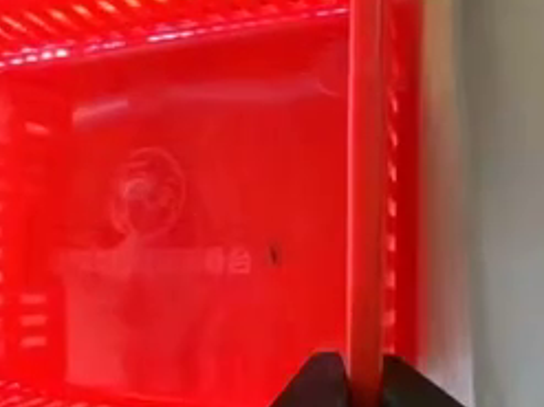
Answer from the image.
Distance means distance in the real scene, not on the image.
[INFO] est. distance the spot at (463, 172) to the spot at (525, 183): 0.02 m.
[INFO] 3D distance between the spot at (518, 315) and the spot at (527, 128): 0.06 m.
[INFO] foreground pick, the spot at (527, 128) vs the spot at (333, 375): The spot at (333, 375).
[INFO] the spot at (463, 172) range from camera: 0.24 m.
[INFO] the spot at (518, 315) distance to camera: 0.23 m.
[INFO] range to the spot at (434, 14): 0.25 m.
[INFO] less depth (the spot at (525, 183) vs the spot at (368, 196)): The spot at (368, 196).
